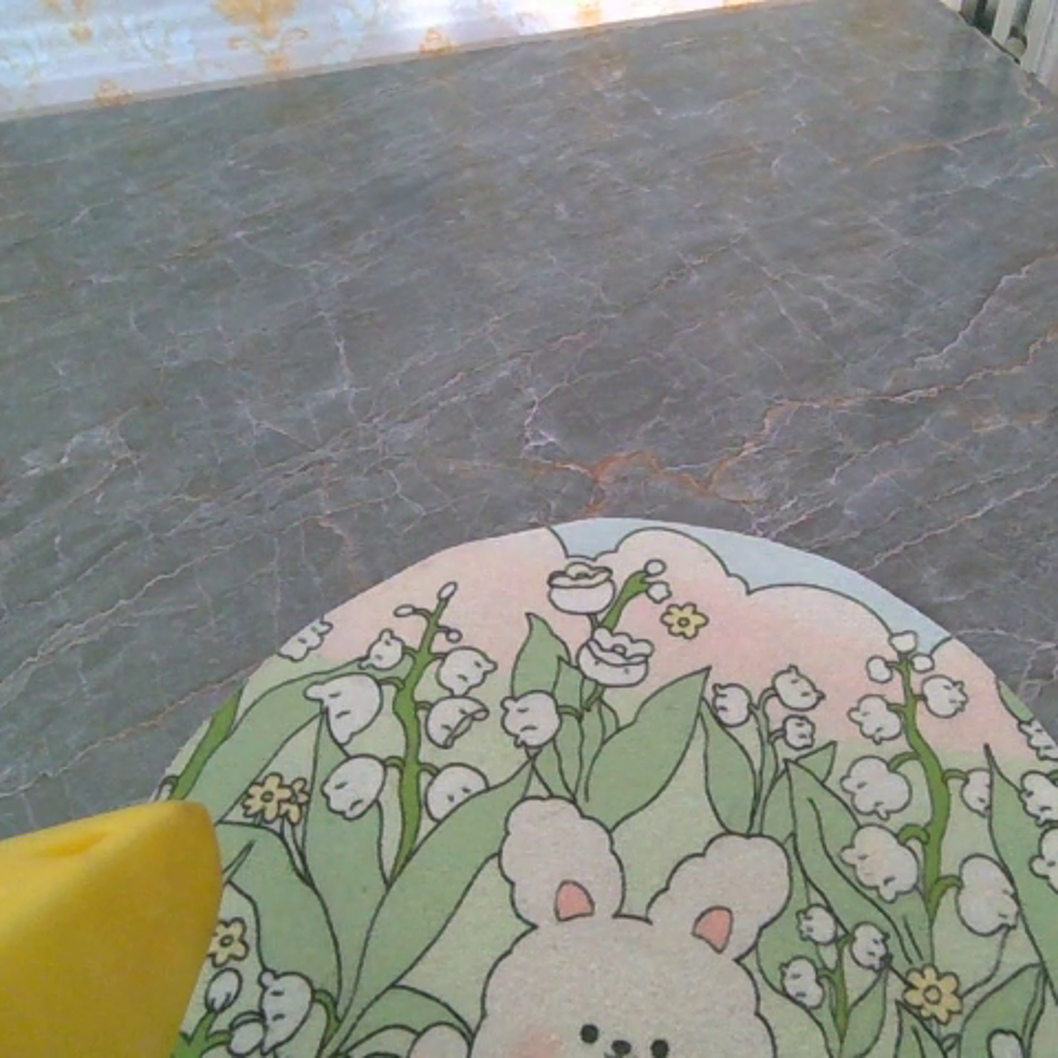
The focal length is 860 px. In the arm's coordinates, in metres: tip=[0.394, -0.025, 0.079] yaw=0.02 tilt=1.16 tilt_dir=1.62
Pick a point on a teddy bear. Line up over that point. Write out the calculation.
Teddy bear: at (598, 981)
Where the gripper would land: (675, 980)
Gap right in the image ~ -0.013 m
Gap up in the image ~ -0.001 m
Image right, in the arm's axes = (cos(yaw), sin(yaw)) = (cos(0.02), sin(0.02)) = (1.000, 0.020)
Image up, in the arm's axes = (-sin(yaw), cos(yaw)) = (-0.020, 1.000)
Move = gap right * image right + gap up * image up = -0.013 * (1.000, 0.020) + (-0.001) * (-0.020, 1.000) = (-0.013, -0.001) m
Target = tip + move = (0.394, -0.025) + (-0.013, -0.001) = (0.381, -0.026) m
Length of the move = sqrt((-0.013)**2 + (-0.001)**2) = 0.013 m
Already lined up (within 0.02 m)? 0.013 < 0.02, so yes
